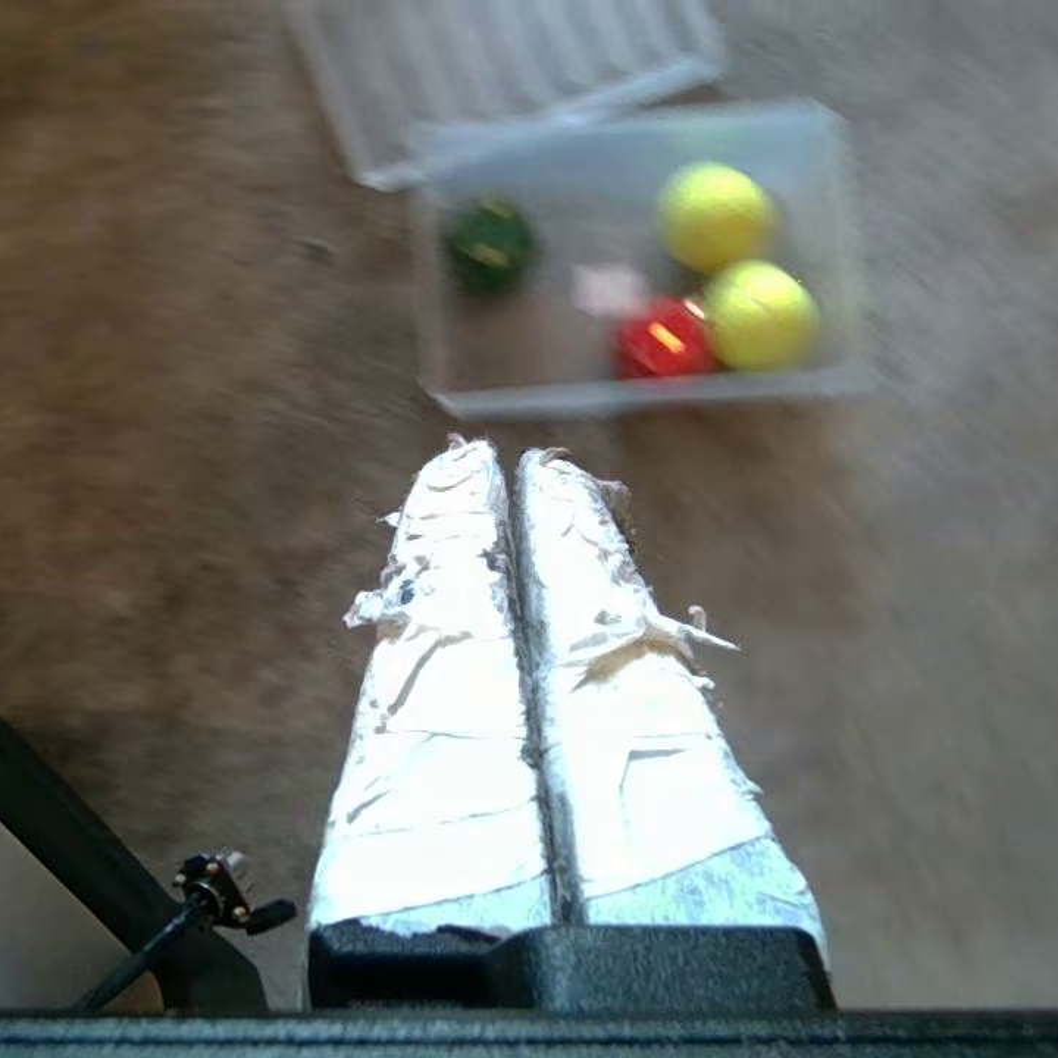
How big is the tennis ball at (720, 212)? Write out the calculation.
Actual span ≈ 6.7 cm
Edge pixels: (663, 232), (767, 197)
Span in the image = √((767 − 663)² + (232 − 197)²) = 110 px
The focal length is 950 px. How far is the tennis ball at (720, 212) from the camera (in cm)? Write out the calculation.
Depth = focal length × actual span / span in the image = 950 × 6.7 / 110 = 57.9 cm
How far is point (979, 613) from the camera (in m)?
0.62
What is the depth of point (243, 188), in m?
0.66
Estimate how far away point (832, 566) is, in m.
0.63
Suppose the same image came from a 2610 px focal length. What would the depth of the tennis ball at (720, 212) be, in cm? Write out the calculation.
Depth = focal length × actual span / span in the image = 2610 × 6.7 / 110 = 159.0 cm
